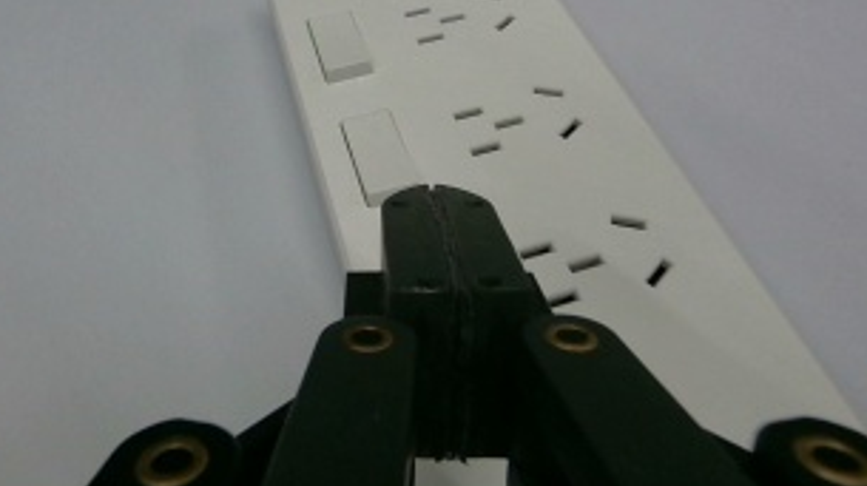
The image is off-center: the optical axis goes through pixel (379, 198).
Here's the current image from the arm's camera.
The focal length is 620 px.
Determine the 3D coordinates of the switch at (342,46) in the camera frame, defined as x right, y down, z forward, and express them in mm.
-11, -44, 181
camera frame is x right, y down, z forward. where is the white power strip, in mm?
22, -29, 171
